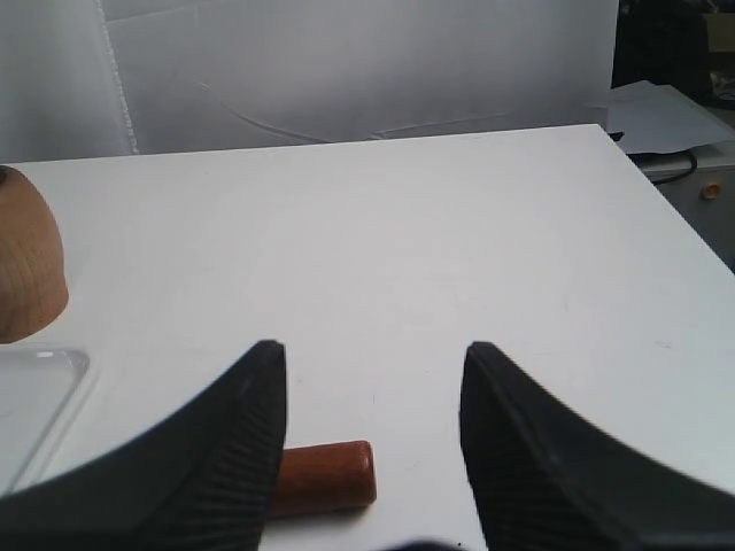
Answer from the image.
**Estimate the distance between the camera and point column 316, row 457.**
29.5 centimeters

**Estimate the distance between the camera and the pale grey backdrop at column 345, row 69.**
75.8 centimeters

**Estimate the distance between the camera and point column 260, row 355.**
10.7 centimeters

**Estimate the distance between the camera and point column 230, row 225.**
55.5 centimeters

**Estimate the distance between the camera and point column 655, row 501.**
6.0 centimeters

